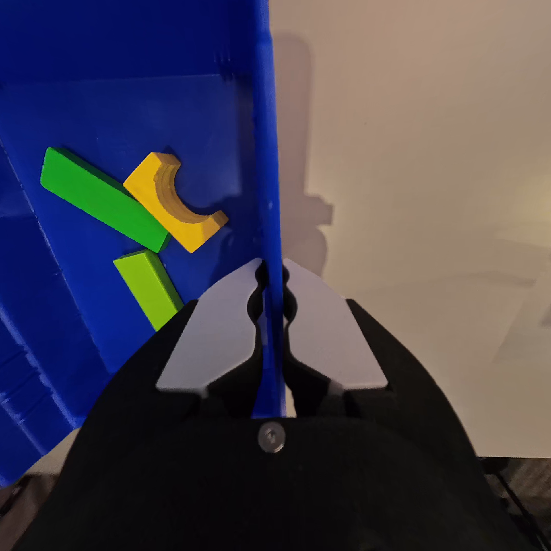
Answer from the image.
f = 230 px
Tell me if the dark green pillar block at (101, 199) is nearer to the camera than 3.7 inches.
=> no
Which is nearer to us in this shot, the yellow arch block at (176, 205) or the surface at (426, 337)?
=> The yellow arch block at (176, 205) is closer to the camera.
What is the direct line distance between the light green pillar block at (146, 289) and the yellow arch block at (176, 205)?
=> 3.1 inches
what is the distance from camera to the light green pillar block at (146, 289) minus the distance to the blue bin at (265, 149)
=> It's 4.4 inches deeper.
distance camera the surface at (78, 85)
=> Looks like 5.9 inches.
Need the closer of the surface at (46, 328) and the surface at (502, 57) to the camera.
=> The closer one is the surface at (502, 57).
